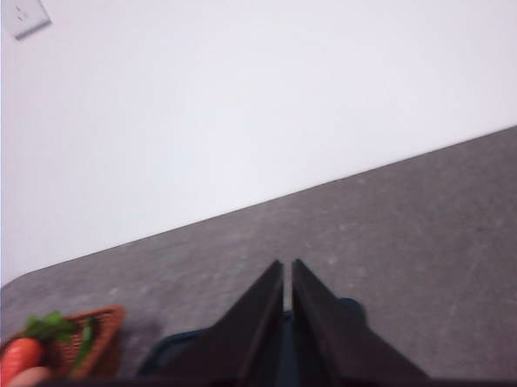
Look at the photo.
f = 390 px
Relative to my gripper, is the brown wicker basket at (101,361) on the left or the right? Answer: left
Ignoring left-right and up-down, how far ahead of the fingers along the tool axis is the brown wicker basket? Answer: 235 mm
